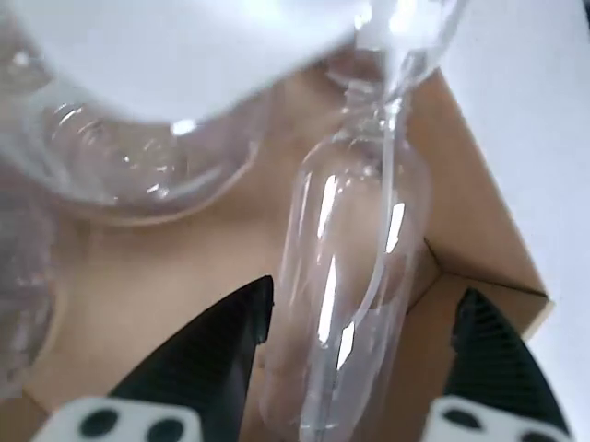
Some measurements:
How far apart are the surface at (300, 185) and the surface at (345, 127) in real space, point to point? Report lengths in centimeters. I get 3.2cm.
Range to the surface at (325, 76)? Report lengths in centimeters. 17.2cm, roughly.
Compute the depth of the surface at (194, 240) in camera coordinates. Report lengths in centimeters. Looks like 15.4cm.
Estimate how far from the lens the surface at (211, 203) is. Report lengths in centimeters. Around 15.6cm.
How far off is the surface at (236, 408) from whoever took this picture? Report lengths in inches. Roughly 3.9in.
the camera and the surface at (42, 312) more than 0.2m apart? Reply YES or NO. NO.
